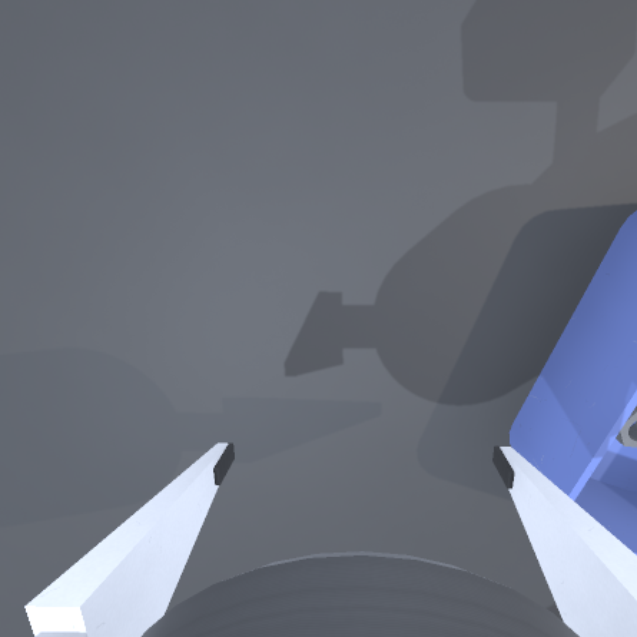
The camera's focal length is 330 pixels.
Operator: how far to strafe and how far to raise or lower to aim at the point at column 463, row 26
A) 3.8 centimeters to the left, 15.9 centimeters up
B) 3.8 centimeters to the right, 15.9 centimeters down
C) 3.8 centimeters to the left, 15.9 centimeters down
D) 3.8 centimeters to the right, 15.9 centimeters up
Robot: D) 3.8 centimeters to the right, 15.9 centimeters up
Operator: so is the point at column 116, row 503 left of the tool tip or what
A) Yes
B) No
Robot: A) Yes
Operator: What distance along the pointing axis separates the jaws from the point at column 463, row 26?
A) 8.1 centimeters
B) 4.1 centimeters
Robot: B) 4.1 centimeters
Operator: I'd like to know the vertical offset, gripper frame, from my fingers' line to the point at column 116, row 503.
A) 7.0 centimeters down
B) 7.0 centimeters up
Robot: A) 7.0 centimeters down
Operator: How far is it from the fingertips to the point at column 370, row 538?
A) 10.5 centimeters
B) 7.0 centimeters
Robot: A) 10.5 centimeters
Operator: how much further does the gripper need to advance to be level with the point at column 116, row 503
A) 4.4 centimeters
B) 2.0 centimeters
C) 1.0 centimeters
Robot: A) 4.4 centimeters
